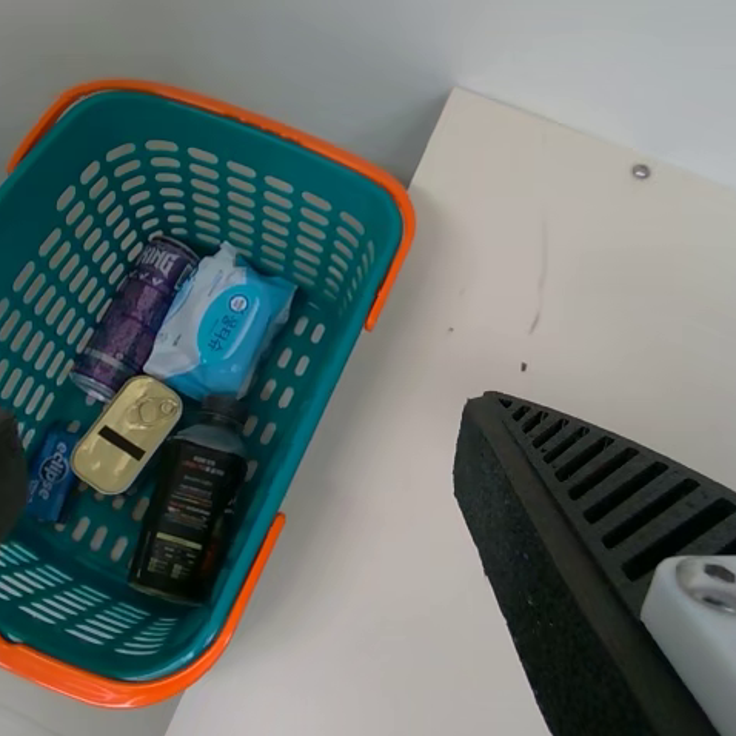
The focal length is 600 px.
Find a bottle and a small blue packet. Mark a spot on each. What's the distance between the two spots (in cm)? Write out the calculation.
Bottle: at (180, 547), depth ≈ 45.2 cm
Small blue packet: at (225, 316), depth ≈ 55.6 cm
Offset across the image ≈ 18.3 cm
Depth offset = 55.6 - 45.2 = 10.4 cm
Straight-line distance = √(offset across the image² + depth offset²) = √(18.3² + 10.4²) = 21.0 cm
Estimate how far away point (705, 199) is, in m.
0.486
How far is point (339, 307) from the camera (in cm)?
54.2
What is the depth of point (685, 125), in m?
0.456
